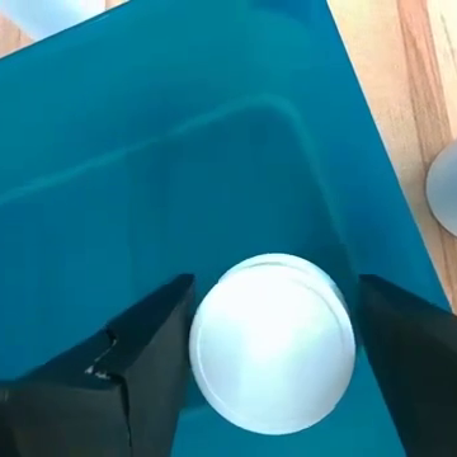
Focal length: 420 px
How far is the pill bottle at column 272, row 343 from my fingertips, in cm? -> Estimated at 2.2 centimeters.
